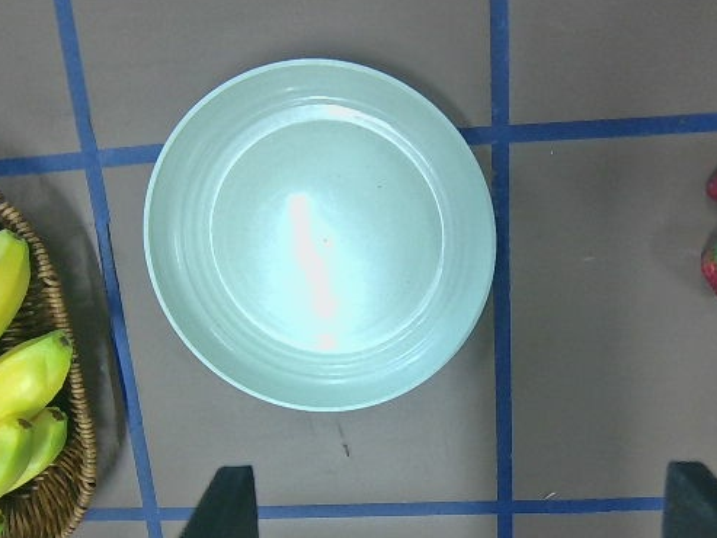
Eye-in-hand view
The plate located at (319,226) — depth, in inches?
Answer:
15.4 in
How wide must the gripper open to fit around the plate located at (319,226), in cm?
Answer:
19.4 cm
